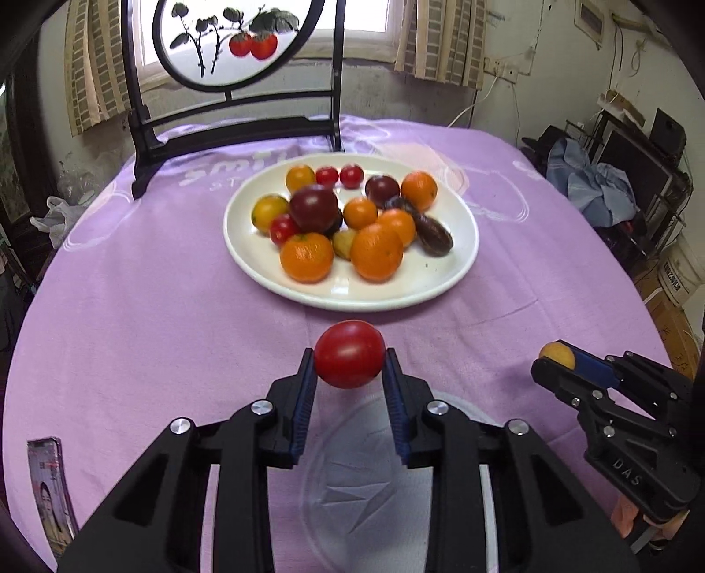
The white plate seen at (265, 265) doesn't move, so does the red tomato seen at (349, 354) have to travel farther from the camera or closer to the camera to get to it?
farther
Is the 0.68 inches opening of the gripper wide enough for the red tomato seen at (349, 354)?
No
Picture-wise, does getting the red tomato seen at (349, 354) to the white plate seen at (265, 265) require moving it down or up?
up
